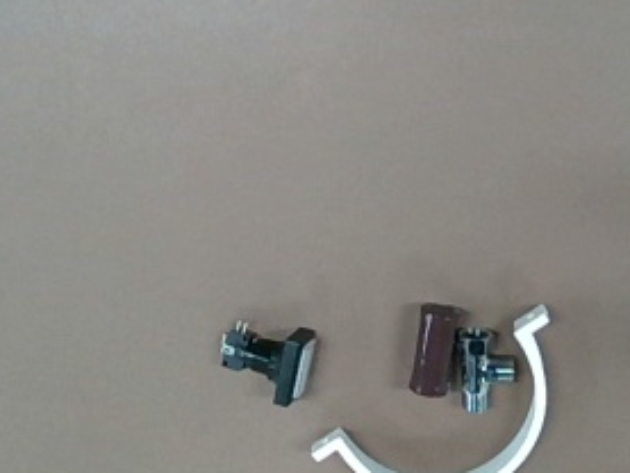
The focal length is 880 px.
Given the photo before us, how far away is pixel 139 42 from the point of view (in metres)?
0.621

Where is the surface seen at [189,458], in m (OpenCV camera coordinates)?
(-0.093, 0.167, 0.681)

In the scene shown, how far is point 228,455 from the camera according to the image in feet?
2.220

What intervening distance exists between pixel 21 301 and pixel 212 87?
21.7cm

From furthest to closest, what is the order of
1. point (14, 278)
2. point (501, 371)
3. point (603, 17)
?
1. point (14, 278)
2. point (501, 371)
3. point (603, 17)

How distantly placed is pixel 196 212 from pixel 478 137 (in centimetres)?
20.7

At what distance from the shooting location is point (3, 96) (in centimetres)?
64.3

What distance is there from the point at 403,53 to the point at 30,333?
0.345 metres

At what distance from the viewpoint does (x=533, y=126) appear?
1.954 feet

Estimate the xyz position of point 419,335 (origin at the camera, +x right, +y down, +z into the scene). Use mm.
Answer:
(74, 69, 614)

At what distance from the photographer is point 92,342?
2.207 ft

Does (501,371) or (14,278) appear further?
(14,278)

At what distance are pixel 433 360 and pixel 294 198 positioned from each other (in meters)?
0.149

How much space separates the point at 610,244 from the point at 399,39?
0.205 metres

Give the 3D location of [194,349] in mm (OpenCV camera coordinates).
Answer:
(-87, 82, 663)

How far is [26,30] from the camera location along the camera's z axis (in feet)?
2.069

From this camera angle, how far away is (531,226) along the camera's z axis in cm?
61.0

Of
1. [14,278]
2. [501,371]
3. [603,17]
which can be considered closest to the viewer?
[603,17]

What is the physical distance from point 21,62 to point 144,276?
17.4 centimetres

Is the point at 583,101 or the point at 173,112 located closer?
the point at 583,101

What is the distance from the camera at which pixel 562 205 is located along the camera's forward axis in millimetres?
604

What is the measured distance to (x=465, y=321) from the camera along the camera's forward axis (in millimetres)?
631

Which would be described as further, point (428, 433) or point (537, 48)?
point (428, 433)
